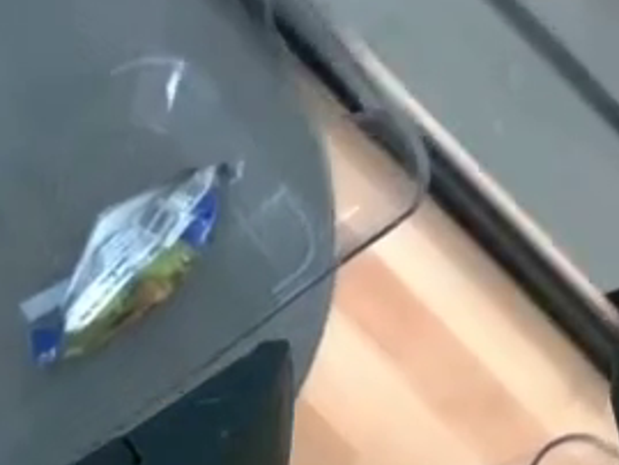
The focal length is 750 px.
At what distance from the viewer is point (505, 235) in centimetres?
43.5

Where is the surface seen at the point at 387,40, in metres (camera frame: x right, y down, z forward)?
(0.164, -0.394, 1.545)

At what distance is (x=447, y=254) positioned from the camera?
432 millimetres

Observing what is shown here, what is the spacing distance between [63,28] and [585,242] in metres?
1.326

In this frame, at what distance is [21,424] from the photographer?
0.336 m

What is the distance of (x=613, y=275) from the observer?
1.513 meters

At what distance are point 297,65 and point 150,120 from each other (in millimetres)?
94

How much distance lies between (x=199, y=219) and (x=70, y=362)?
86mm

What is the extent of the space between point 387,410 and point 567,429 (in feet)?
0.373

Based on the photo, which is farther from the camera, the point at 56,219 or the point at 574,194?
the point at 574,194

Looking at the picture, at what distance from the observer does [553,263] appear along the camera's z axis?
1.433 ft

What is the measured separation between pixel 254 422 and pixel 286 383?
17mm

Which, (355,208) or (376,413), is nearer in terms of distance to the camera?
(376,413)

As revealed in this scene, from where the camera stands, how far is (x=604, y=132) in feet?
5.407

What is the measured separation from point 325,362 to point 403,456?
0.209 ft

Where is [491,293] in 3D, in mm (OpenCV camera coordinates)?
(107, 36, 432)

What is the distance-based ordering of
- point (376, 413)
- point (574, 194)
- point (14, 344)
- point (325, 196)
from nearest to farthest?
point (14, 344) → point (376, 413) → point (325, 196) → point (574, 194)

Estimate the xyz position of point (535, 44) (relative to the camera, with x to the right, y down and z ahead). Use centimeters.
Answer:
(51.7, -42.9, 167.5)

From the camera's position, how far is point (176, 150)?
40.2 centimetres

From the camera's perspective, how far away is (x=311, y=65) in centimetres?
44.4

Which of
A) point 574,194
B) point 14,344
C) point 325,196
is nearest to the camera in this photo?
point 14,344

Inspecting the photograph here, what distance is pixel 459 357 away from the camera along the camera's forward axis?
0.412 m

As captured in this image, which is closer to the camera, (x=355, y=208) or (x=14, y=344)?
(x=14, y=344)
